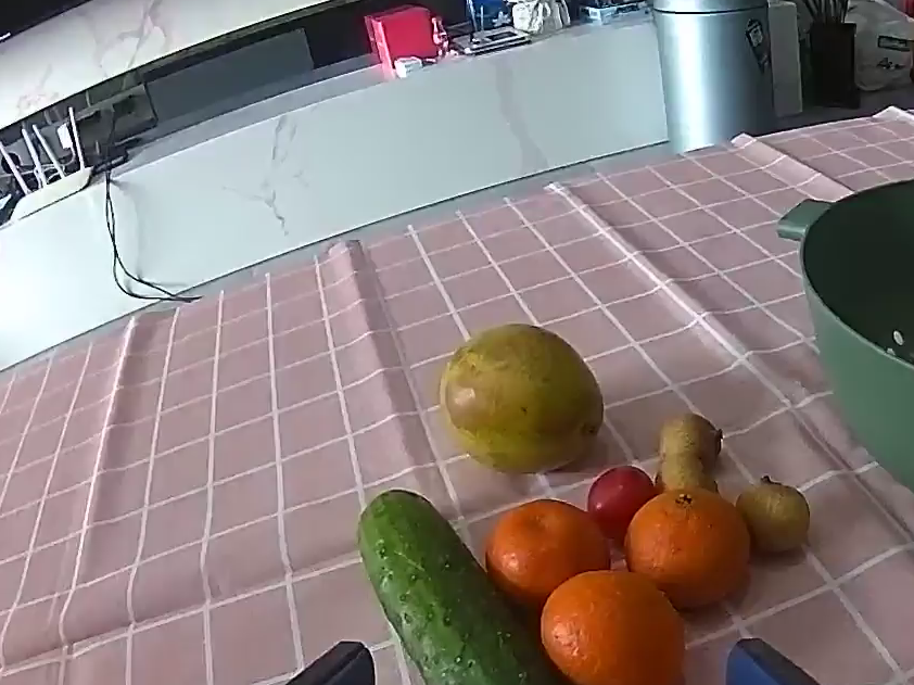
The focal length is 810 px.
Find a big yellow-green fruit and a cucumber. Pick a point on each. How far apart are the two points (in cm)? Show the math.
Big yellow-green fruit: at (517, 396), depth ≈ 31.4 cm
Cucumber: at (470, 647), depth ≈ 24.2 cm
Offset in the image plane ≈ 8.3 cm
Depth offset = 31.4 - 24.2 = 7.2 cm
Total distance = sqrt(offset in the image plane^2 + depth offset^2) = sqrt(8.3^2 + 7.2^2) = 11.0 cm
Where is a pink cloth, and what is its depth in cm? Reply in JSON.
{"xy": [113, 498], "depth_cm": 39.2}
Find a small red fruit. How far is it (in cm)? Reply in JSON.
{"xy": [619, 498], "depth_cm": 30.3}
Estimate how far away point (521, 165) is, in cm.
172.9
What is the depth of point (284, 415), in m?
0.424
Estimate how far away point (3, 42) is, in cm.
133.5
